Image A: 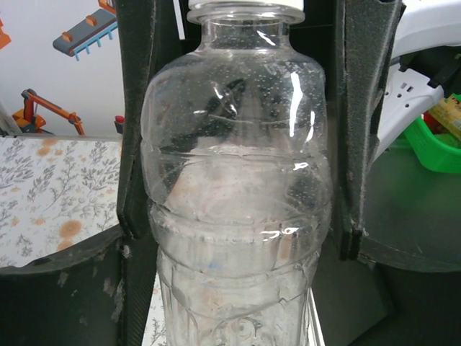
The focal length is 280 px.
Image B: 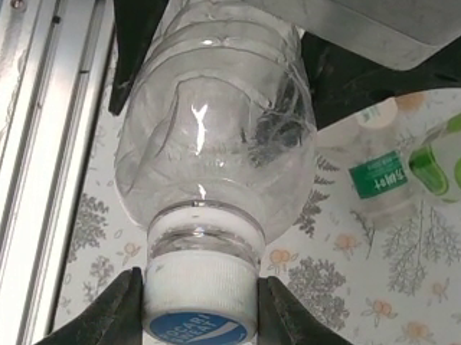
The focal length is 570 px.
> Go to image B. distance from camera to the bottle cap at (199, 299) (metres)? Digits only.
0.130
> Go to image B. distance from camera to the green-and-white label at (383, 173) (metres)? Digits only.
0.448
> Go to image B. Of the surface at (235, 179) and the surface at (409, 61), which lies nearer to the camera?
surface at (409, 61)
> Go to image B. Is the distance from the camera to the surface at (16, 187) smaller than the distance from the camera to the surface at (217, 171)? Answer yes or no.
no
